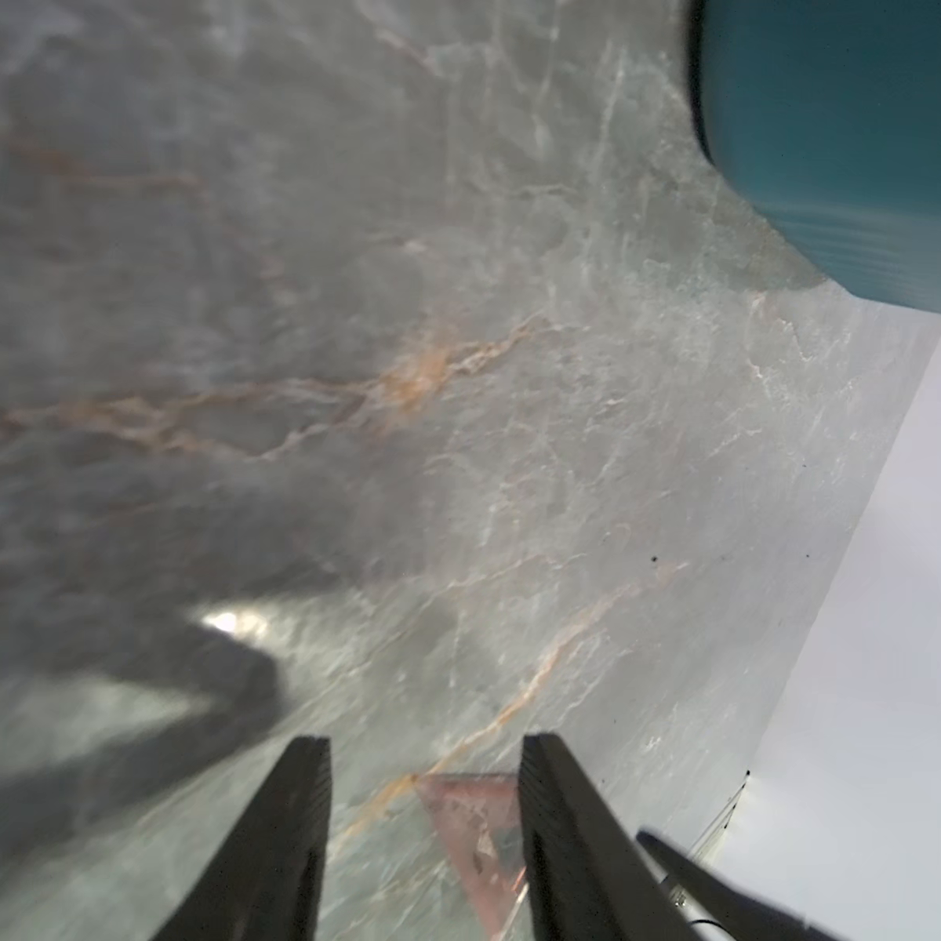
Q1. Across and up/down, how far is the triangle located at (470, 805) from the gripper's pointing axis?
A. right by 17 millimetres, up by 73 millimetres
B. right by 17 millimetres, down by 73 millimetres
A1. B.

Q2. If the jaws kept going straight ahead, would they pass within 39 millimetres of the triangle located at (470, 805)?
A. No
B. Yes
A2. A.

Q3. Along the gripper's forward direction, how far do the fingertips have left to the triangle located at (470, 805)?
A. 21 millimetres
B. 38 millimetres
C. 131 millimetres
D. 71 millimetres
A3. B.

